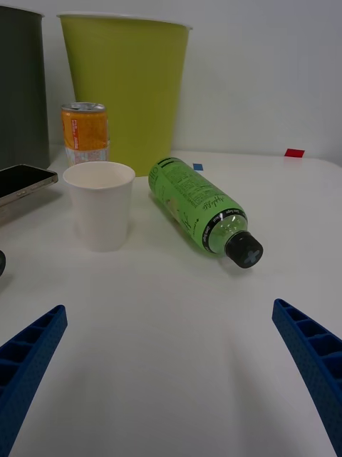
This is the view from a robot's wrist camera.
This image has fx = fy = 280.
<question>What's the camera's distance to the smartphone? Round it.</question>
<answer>35 cm</answer>
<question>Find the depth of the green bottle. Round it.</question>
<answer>28 cm</answer>
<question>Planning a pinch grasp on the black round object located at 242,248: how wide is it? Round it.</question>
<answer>3 cm</answer>
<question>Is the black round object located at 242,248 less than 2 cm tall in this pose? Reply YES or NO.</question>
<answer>NO</answer>
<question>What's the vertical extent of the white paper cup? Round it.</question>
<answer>8 cm</answer>
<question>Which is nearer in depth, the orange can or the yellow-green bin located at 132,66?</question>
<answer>The orange can</answer>
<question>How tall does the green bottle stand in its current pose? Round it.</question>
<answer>7 cm</answer>
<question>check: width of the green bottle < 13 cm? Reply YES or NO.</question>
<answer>YES</answer>
